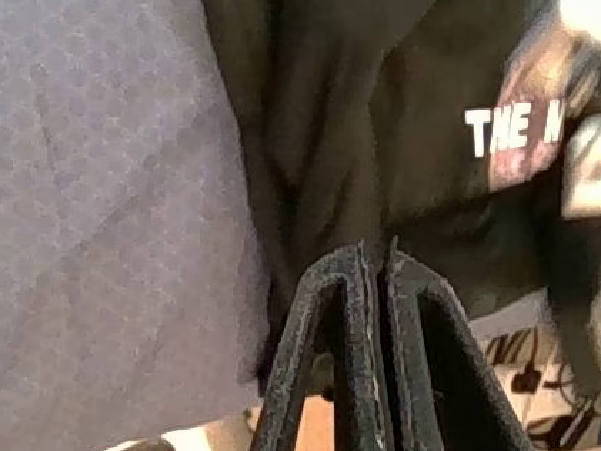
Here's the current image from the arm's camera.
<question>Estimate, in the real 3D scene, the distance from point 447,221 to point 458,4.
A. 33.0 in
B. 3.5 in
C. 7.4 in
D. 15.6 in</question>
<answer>B</answer>
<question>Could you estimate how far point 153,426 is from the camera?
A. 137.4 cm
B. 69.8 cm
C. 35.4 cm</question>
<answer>C</answer>
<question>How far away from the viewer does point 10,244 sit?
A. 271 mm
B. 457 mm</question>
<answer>A</answer>
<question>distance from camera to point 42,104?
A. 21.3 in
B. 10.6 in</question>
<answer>B</answer>
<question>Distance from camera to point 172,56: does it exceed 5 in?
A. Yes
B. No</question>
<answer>A</answer>
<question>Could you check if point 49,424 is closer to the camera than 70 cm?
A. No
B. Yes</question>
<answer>B</answer>
